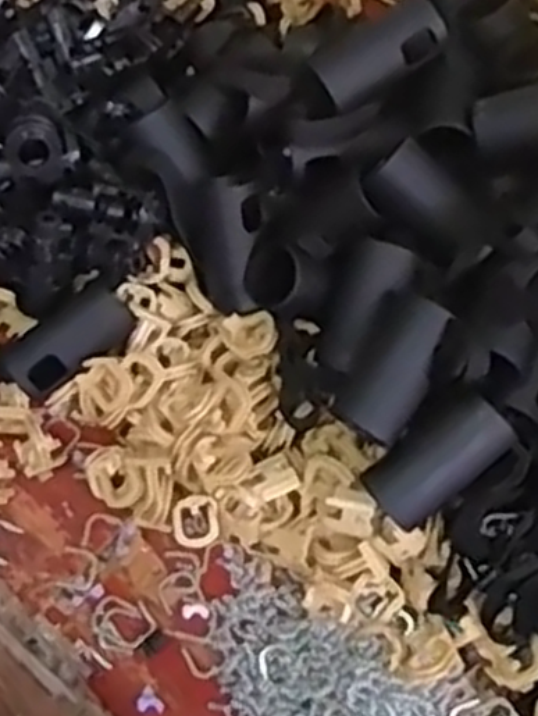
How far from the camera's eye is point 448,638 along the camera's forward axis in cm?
42.5

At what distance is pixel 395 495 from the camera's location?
0.400 metres

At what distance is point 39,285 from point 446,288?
0.620 ft

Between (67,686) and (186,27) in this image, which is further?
(186,27)

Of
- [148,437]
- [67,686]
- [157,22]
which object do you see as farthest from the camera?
[157,22]

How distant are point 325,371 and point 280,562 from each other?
0.090 metres

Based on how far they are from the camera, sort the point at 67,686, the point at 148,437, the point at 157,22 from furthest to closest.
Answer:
1. the point at 157,22
2. the point at 148,437
3. the point at 67,686

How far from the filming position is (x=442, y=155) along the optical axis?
0.448 meters

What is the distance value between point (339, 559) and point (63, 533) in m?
0.128

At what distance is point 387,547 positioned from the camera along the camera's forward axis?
1.392 ft

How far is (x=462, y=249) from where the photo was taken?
41.6cm

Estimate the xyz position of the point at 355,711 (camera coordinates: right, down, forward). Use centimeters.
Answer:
(3.5, 14.6, 40.5)

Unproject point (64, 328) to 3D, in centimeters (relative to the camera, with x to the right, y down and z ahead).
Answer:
(-9.5, -1.4, 43.6)

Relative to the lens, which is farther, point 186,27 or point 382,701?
point 186,27

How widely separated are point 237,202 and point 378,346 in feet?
0.311

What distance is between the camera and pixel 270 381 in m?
0.454

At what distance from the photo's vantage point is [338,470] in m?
0.434

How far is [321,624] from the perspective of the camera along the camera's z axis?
1.411 feet

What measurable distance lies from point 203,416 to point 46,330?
84 mm

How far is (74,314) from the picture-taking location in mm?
437

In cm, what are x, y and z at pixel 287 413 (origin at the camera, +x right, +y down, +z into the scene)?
(0.8, 2.5, 44.2)

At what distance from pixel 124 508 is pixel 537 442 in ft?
0.621

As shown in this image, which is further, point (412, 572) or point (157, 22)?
point (157, 22)
